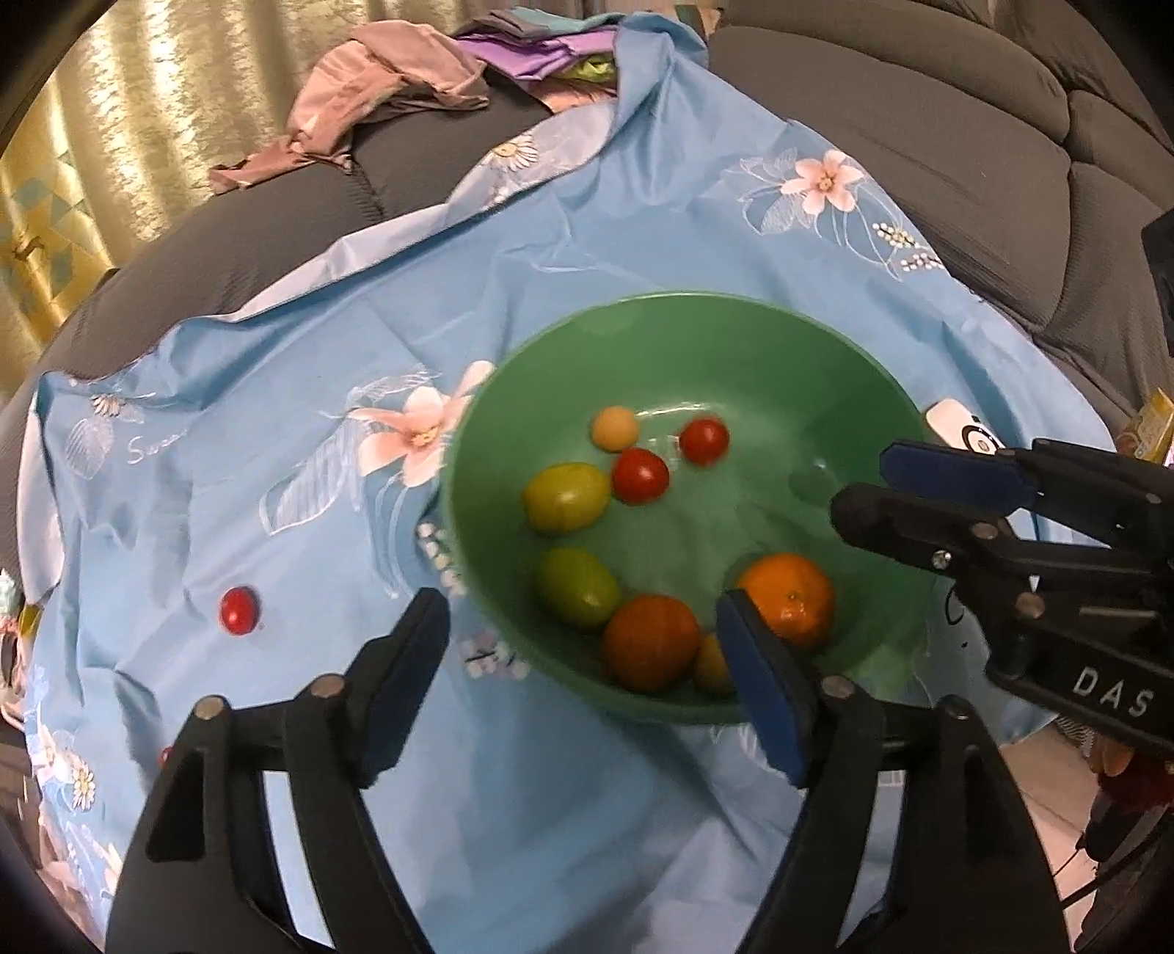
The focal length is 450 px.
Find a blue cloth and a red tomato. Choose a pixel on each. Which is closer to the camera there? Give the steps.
Blue cloth: pixel (536, 823), depth: about 14.2 cm
Red tomato: pixel (637, 475), depth: about 22.9 cm
Depths: 14.2 < 22.9
Answer: blue cloth
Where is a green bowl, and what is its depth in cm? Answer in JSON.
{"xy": [808, 409], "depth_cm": 22.5}
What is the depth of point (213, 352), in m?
0.34
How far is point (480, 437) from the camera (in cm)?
19.4
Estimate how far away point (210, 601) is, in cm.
21.0
